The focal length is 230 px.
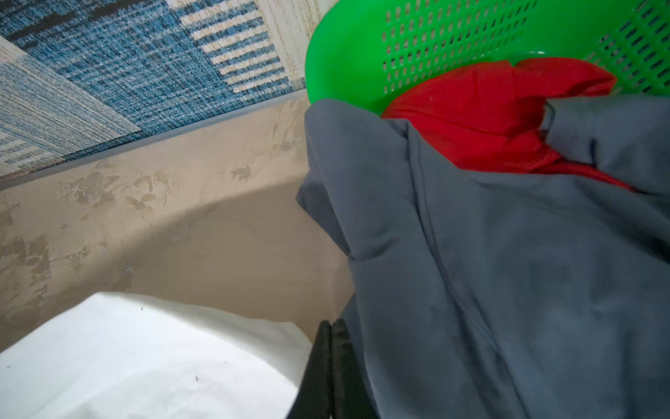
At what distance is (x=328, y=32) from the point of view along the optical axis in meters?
0.164

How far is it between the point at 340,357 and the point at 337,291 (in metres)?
0.146

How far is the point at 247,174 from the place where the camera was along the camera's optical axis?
26.2 centimetres

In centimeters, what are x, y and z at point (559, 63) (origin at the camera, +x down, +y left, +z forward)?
(-10.7, -18.1, 18.7)

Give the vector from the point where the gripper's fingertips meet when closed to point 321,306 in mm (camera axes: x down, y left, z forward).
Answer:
(34, 8, 123)

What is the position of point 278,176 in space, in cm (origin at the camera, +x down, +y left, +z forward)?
(-3.1, 5.8, 25.5)

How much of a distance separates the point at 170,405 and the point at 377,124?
0.294 meters

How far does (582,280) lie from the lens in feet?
0.402

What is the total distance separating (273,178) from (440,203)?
17.3 centimetres

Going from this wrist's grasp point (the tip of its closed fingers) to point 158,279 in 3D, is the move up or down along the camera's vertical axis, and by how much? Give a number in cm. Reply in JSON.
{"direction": "down", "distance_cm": 2.1}

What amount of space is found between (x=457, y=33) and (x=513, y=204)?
145 mm

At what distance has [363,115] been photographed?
153 mm

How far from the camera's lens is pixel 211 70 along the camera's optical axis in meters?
0.259

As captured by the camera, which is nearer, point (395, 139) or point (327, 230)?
point (395, 139)

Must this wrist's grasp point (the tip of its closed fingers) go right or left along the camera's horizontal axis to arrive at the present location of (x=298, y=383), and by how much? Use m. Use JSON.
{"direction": "left", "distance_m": 0.026}

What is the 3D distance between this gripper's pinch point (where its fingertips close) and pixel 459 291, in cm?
7.6

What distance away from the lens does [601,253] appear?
0.123 m

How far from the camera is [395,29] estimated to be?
18.5 cm

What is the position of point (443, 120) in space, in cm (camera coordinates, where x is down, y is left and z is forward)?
(-7.0, -9.6, 20.2)

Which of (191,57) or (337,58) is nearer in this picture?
(337,58)

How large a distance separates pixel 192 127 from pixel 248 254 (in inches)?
7.11

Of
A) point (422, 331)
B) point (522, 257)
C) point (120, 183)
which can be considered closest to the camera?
point (422, 331)

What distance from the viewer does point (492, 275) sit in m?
0.127

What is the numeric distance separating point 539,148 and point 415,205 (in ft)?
0.385

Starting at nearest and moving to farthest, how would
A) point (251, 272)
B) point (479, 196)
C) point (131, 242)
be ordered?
point (479, 196) → point (251, 272) → point (131, 242)

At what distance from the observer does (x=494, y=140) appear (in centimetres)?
19.6

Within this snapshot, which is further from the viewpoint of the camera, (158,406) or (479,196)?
(158,406)
